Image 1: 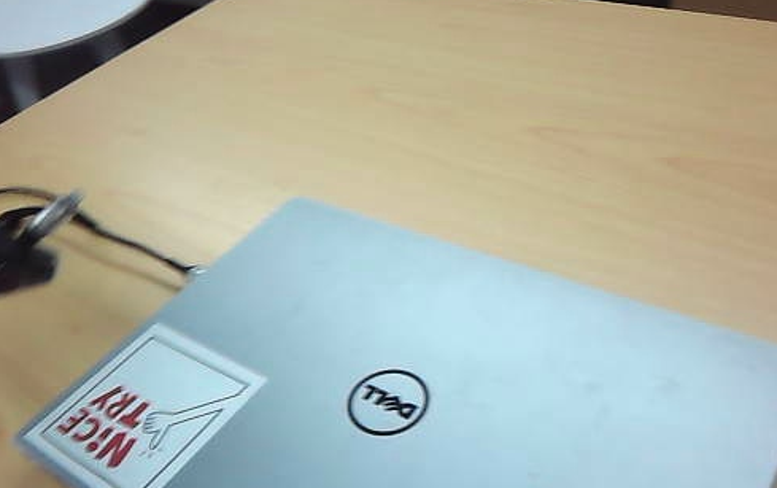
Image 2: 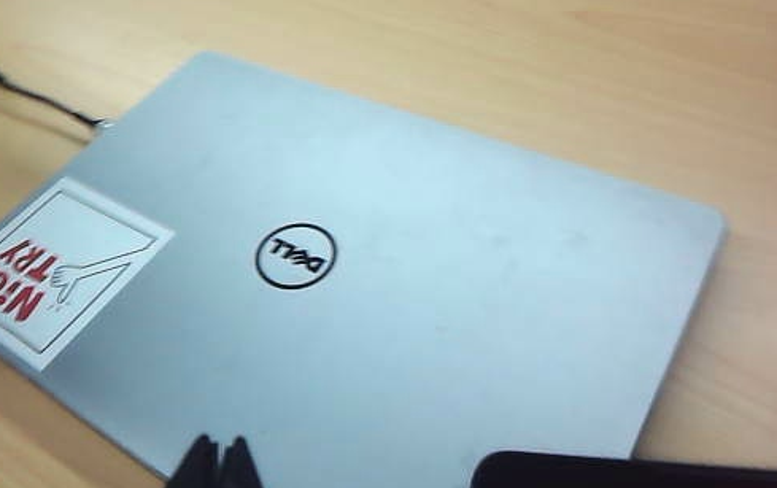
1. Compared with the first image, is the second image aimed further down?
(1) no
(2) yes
(2)
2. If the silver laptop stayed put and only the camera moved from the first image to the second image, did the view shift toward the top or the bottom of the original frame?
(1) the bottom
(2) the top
(1)
